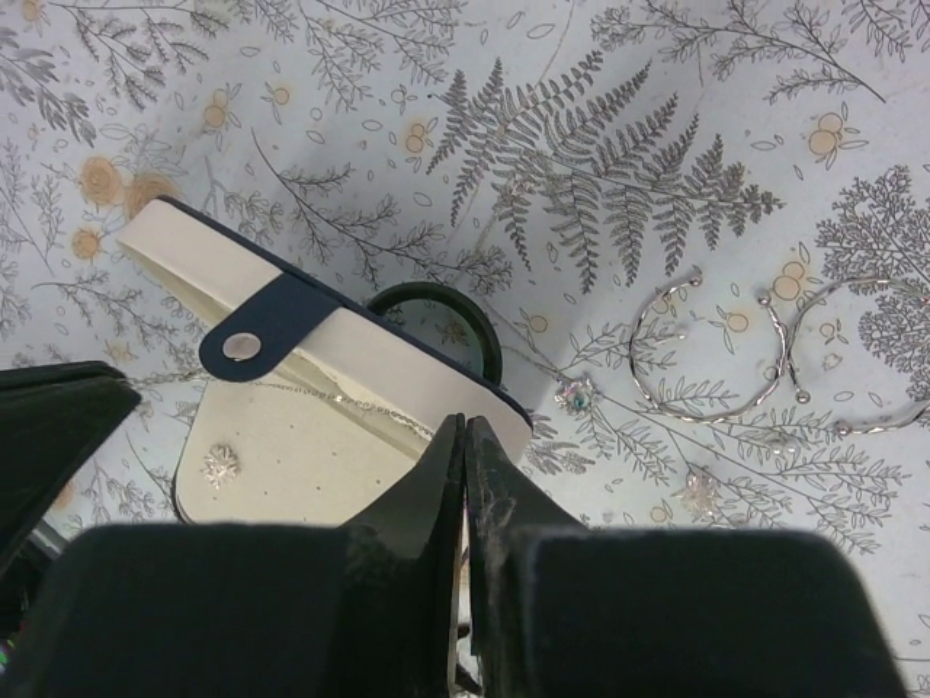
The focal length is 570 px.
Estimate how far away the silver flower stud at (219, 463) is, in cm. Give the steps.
Actual size ≈ 1.9 cm
Edge pixels: (210, 449), (230, 480)
Size in pixels = sqrt((230 - 210)^2 + (480 - 449)^2) = 37 px
Distance = focal length * actual size / size in pixels = 570 * 1.9 / 37 = 29.3 cm
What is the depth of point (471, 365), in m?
0.285
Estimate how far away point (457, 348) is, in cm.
28.5
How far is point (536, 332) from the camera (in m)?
0.273
